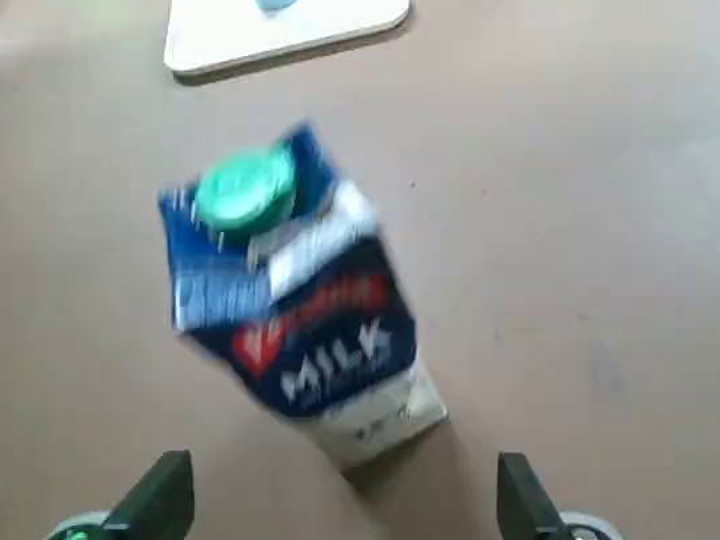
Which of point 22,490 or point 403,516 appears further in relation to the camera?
point 22,490

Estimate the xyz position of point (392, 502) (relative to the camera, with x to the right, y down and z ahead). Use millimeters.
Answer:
(19, 132, 291)

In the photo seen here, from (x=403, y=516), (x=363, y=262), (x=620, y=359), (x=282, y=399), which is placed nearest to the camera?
(x=363, y=262)

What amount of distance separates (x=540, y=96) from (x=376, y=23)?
19.0 centimetres

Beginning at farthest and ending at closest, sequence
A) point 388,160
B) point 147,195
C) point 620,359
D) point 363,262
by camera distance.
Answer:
point 147,195 → point 388,160 → point 620,359 → point 363,262

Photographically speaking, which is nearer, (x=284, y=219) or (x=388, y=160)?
(x=284, y=219)

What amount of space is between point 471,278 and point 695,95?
0.250m

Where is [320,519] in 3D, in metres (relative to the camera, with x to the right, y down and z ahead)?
(-0.022, 0.143, 0.293)

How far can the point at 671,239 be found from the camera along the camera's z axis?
34.5cm

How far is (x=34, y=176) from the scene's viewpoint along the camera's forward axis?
1.662ft

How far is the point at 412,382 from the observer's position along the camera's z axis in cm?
24.2

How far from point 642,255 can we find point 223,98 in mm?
404

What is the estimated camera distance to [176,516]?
129 millimetres

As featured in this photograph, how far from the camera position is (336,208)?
0.527ft

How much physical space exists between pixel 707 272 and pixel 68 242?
19.42 inches

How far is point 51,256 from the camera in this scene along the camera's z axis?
445 millimetres

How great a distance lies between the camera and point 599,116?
0.415 meters

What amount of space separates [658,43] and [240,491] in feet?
1.621

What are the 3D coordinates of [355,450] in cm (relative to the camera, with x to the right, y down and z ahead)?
(-0.2, 9.6, 27.5)

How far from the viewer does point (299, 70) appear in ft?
1.704

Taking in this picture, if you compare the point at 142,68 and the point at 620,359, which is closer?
the point at 620,359

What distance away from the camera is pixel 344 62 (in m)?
0.514

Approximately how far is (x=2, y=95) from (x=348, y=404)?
0.606 metres
